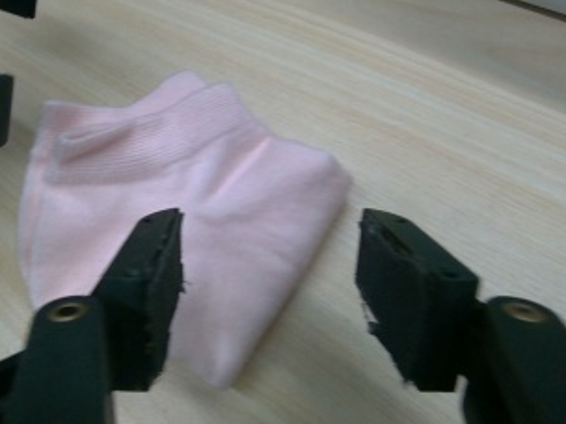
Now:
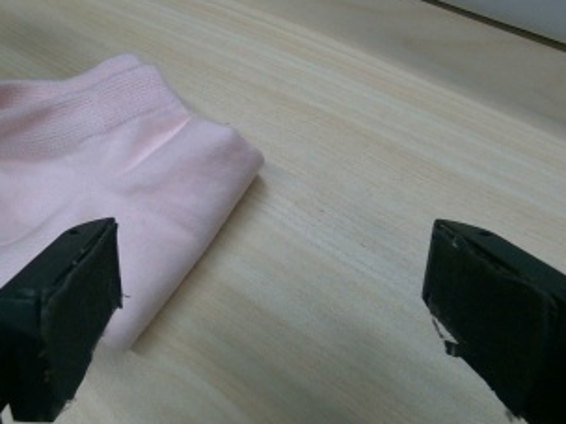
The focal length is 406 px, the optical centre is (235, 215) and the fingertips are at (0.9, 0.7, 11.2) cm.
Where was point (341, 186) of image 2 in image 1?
[424, 214]
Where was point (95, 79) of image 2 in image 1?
[174, 98]
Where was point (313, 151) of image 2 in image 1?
[391, 174]
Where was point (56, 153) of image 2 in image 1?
[142, 179]
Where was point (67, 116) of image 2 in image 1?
[149, 138]
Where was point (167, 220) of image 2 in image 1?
[265, 252]
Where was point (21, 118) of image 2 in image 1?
[102, 140]
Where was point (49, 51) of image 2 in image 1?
[105, 64]
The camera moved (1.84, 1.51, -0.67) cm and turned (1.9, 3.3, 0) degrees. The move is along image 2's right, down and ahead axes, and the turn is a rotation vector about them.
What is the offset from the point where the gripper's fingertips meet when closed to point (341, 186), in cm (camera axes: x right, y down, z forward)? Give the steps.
In image 1: (424, 214)
Lens distortion: small
Without the rotation = (424, 214) rotated by (-1.9, -3.3, 0) degrees = (396, 227)
Shift in x = 396 - 341 = 55 px
Pixels from centre = 396 - 235 = 161 px
Depth = (focal length * move right - pixels from centre * move ahead) / shift = (406 * 1.84 - 161 * (-0.67)) / 55 = (747.04 - (-107.87)) / 55 = 854.91 / 55 = 15.5 cm
Right of the camera = (x - centre x) * depth / focal length = (341 - 235) * 15.5 / 406 = 4.0 cm
Down from the camera = (y - centre y) * depth / focal length = (186 - 215) * 15.5 / 406 = -1.1 cm
Offset = (right, down, depth) - fingertips = (4.0, -1.1, 15.5) - (0.9, 0.7, 11.2) = (3.1, -1.8, 4.3) cm
Between the fingers? no
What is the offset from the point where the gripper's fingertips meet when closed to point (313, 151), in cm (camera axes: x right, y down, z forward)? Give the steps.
In image 1: (391, 174)
Lens distortion: small
Without the rotation = (391, 174) rotated by (-1.9, -3.3, 0) degrees = (364, 188)
Shift in x = 364 - 313 = 51 px
Pixels from centre = 364 - 235 = 129 px
Depth = (focal length * move right - pixels from centre * move ahead) / shift = (406 * 1.84 - 129 * (-0.67)) / 51 = (747.04 - (-86.43)) / 51 = 833.47 / 51 = 16.3 cm
Right of the camera = (x - centre x) * depth / focal length = (313 - 235) * 16.3 / 406 = 3.1 cm
Down from the camera = (y - centre y) * depth / focal length = (151 - 215) * 16.3 / 406 = -2.6 cm
Offset = (right, down, depth) - fingertips = (3.1, -2.6, 16.3) - (0.9, 0.7, 11.2) = (2.2, -3.3, 5.1) cm
Between the fingers? no
